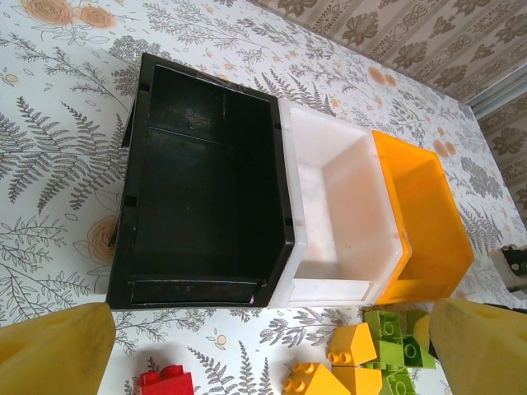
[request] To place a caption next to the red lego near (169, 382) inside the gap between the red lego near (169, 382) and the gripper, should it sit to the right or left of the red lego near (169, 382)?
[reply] right
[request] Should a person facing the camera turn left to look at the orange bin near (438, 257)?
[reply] yes
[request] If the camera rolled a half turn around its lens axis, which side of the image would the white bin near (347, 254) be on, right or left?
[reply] left
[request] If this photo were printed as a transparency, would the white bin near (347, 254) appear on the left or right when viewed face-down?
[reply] left
